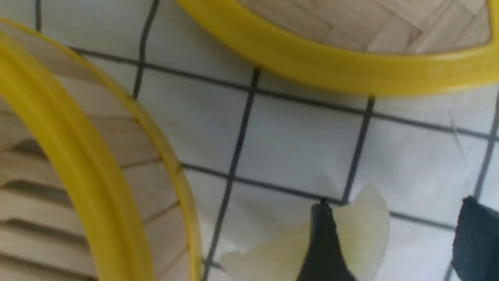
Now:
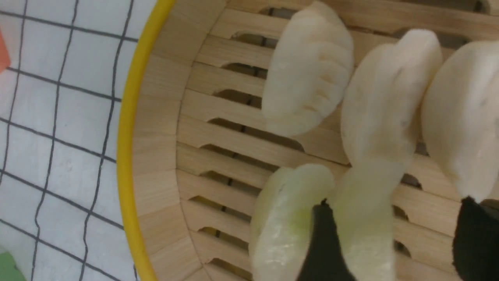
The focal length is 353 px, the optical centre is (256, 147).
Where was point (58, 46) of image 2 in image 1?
out of view
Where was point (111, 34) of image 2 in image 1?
out of view
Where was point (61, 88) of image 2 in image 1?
out of view
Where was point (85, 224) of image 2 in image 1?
out of view
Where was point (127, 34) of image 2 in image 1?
out of view
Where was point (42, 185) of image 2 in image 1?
out of view
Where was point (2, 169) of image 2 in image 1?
out of view
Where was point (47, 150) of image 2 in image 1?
out of view
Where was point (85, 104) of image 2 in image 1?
out of view
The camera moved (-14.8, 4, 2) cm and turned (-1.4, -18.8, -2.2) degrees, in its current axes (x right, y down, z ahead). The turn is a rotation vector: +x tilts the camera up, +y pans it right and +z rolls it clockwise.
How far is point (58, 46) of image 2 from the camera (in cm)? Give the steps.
Same point in image 1: out of view, so can't triangulate
Depth by eye ≈ 25.1 cm
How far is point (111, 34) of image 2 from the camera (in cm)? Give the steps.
Same point in image 1: out of view, so can't triangulate
Depth by eye ≈ 23.1 cm
